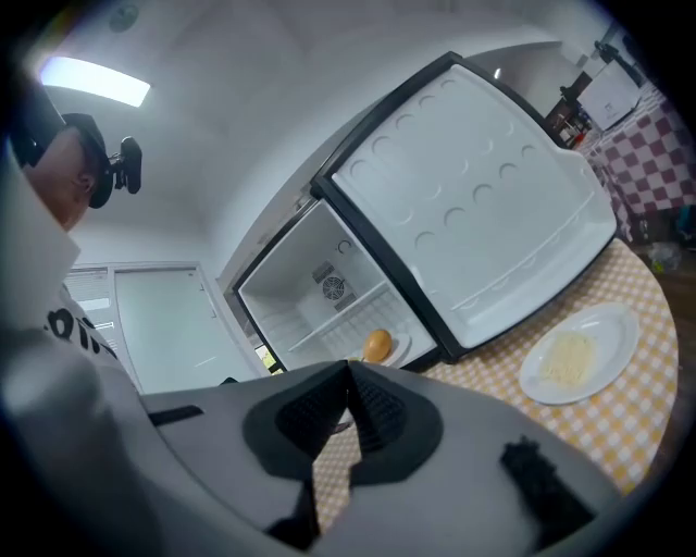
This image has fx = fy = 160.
<question>How far does the camera sit from the round orange food at [377, 346]? Report lengths in centimeters. A rough figure will do.</question>
<answer>Approximately 38 cm.</answer>
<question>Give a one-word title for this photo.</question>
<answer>Fridge</answer>
<question>Find the difference in distance from the camera, the surface at [324, 273] versus the surface at [343, 158]. Report lengths in centimeters. A rough figure will do.</question>
<answer>Approximately 32 cm.</answer>
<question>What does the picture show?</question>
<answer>A gripper is in front of an open mini fridge with a round orange item inside, beside a white plate of pale food on a checkered tablecloth.</answer>
<question>From where the camera stands, is the white dish at [402, 349] or the surface at [230, 160] closer?</question>
<answer>The white dish at [402, 349].</answer>
<question>Between the round orange food at [377, 346] and the white dish at [402, 349], what's the distance? Report lengths in centimeters. A rough figure will do.</question>
<answer>Approximately 6 cm.</answer>
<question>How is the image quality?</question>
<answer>Slightly soft, with fisheye distortion and dark corners</answer>
